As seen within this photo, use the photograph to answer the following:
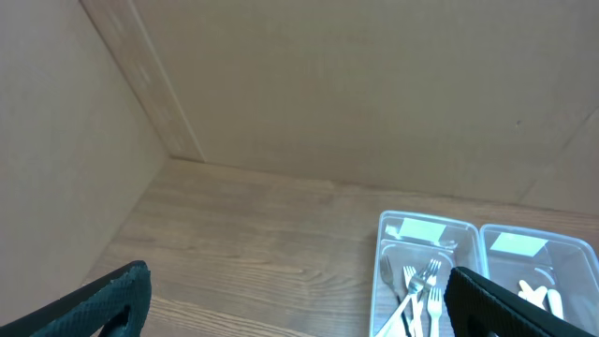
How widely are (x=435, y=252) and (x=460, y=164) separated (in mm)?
201

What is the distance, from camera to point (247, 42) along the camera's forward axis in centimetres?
55.2

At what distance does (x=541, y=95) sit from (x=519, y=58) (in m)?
0.090

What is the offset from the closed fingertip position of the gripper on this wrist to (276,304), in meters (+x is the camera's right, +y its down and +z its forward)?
(-0.048, 0.240, 0.518)

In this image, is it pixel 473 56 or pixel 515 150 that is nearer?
pixel 473 56

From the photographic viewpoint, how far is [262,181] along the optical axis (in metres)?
0.831

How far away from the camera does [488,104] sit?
0.541 meters

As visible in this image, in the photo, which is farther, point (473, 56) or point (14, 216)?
point (14, 216)

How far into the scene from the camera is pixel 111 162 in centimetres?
70.3

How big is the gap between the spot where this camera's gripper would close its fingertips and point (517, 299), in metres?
0.057

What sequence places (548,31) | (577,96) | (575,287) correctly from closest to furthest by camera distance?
(548,31) → (577,96) → (575,287)

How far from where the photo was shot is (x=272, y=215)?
755 mm

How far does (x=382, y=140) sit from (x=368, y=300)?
1.090ft

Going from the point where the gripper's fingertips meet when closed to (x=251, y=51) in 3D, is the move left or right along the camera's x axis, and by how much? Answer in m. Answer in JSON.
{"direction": "left", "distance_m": 0.092}

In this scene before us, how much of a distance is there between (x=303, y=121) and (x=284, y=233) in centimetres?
26.6

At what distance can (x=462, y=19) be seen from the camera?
1.454 ft

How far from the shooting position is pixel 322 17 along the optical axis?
19.20 inches

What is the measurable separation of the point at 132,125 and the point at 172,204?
0.221m

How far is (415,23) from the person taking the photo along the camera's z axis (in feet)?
1.520

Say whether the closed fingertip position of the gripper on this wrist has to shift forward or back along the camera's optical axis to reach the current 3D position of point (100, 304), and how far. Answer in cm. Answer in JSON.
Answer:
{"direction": "back", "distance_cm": 2.4}

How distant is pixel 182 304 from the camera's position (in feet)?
2.048

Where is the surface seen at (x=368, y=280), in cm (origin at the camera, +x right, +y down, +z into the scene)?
(14.0, 23.1, 63.2)

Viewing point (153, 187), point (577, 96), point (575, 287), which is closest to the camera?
point (577, 96)

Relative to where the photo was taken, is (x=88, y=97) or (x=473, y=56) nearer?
(x=473, y=56)

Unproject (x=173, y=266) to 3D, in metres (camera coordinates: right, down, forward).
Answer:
(-0.287, 0.218, 0.682)

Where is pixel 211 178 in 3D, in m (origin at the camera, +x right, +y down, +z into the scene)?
(-0.248, 0.024, 0.848)

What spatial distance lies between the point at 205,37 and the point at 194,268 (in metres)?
0.482
